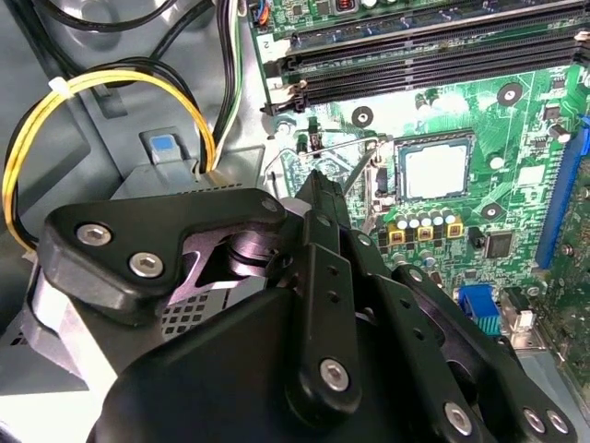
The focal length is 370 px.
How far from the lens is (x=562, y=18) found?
0.163 metres

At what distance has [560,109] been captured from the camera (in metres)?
0.188

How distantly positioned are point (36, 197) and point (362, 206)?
17.7 centimetres

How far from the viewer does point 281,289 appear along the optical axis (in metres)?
0.088

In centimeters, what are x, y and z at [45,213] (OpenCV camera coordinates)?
(-12.3, -0.3, 17.9)

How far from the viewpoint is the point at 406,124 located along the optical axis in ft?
0.654

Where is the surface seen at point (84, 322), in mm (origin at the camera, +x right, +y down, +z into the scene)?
(-39, 19, 67)

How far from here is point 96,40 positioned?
7.52 inches

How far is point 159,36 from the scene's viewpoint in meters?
0.188

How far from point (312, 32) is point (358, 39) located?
0.030 m

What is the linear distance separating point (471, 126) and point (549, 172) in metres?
0.059

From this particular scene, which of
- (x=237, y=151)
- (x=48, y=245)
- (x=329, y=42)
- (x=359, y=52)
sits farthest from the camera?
(x=237, y=151)

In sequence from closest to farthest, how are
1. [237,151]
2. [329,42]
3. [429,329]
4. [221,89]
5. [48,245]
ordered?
[48,245] < [429,329] < [329,42] < [221,89] < [237,151]

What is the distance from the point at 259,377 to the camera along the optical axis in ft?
0.210

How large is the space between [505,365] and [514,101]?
0.492 ft

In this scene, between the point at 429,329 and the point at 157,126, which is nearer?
the point at 429,329

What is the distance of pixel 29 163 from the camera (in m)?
0.168

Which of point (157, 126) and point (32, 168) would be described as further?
point (157, 126)

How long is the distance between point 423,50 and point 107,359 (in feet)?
0.598

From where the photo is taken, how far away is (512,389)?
0.085 metres

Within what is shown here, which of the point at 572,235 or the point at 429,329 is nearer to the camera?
the point at 429,329

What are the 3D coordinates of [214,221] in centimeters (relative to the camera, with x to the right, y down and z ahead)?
(-2.1, 0.1, 9.4)

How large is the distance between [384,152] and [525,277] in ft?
0.497
